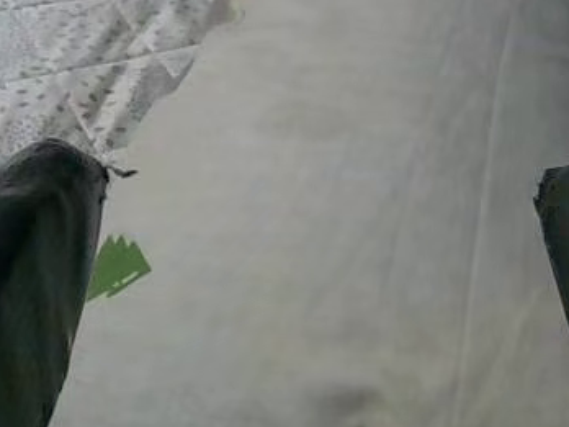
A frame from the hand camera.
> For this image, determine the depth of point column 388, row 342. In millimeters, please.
277 mm
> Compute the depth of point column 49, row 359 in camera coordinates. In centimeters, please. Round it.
8 cm
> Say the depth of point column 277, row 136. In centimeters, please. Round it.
35 cm
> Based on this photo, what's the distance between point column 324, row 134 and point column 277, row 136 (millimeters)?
26 mm
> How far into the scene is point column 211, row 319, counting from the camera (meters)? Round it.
0.30 m
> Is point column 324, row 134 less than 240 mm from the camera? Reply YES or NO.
NO
